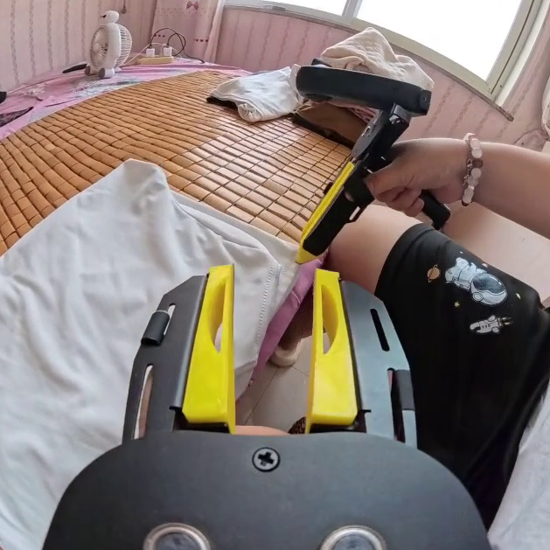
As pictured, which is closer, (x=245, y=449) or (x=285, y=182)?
(x=245, y=449)

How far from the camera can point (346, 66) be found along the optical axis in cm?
45.0

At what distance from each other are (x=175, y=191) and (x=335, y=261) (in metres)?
0.242

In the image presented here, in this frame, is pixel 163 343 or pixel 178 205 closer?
pixel 163 343

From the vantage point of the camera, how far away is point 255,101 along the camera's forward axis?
1.645 feet

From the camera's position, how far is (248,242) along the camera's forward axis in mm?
269

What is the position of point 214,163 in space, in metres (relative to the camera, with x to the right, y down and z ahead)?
(-0.100, -0.182, 0.373)

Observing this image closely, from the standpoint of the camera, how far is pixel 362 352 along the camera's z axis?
7.8 centimetres

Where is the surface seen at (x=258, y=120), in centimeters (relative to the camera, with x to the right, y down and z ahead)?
(-3.9, -35.8, 50.0)

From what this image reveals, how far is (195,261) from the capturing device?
24.6 centimetres

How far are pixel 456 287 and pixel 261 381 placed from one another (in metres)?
0.614

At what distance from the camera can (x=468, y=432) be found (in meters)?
0.141

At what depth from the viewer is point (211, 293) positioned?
0.326 ft

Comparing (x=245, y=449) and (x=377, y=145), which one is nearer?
(x=245, y=449)

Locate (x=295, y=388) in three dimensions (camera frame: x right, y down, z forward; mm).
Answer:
(62, 341, 691)

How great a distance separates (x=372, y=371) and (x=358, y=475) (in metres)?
0.036

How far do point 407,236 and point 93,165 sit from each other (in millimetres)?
481

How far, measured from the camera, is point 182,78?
689mm

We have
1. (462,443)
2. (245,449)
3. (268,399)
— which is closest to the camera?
(245,449)

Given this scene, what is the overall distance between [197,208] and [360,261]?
21.5cm

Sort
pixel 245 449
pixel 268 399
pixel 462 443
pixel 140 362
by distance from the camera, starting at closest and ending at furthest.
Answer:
pixel 245 449
pixel 140 362
pixel 462 443
pixel 268 399

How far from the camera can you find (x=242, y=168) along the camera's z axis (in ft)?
1.231

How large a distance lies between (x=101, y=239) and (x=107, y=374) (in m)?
0.154
